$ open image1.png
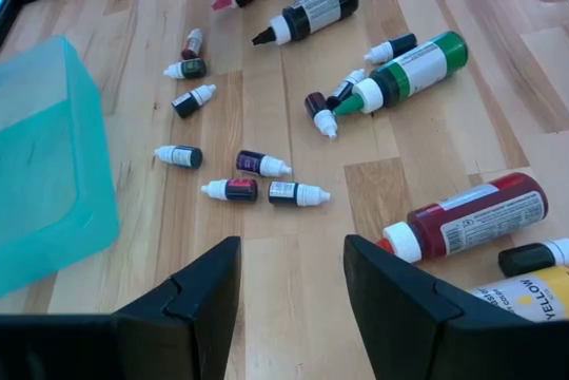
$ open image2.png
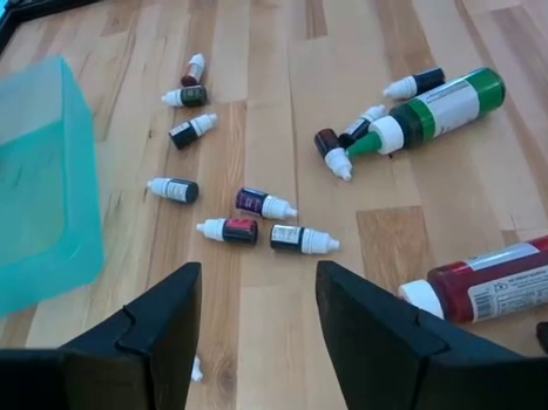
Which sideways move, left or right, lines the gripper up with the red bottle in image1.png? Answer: right
